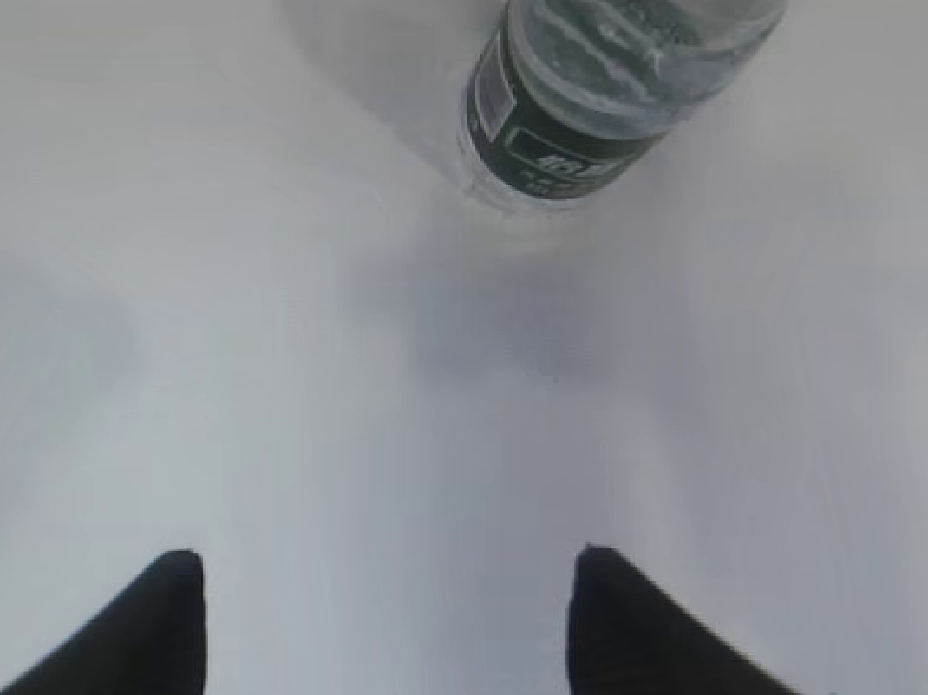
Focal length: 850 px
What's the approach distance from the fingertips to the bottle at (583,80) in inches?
4.3

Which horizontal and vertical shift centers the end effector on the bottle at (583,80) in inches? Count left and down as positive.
-1.8, -2.7

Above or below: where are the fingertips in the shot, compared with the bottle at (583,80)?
below

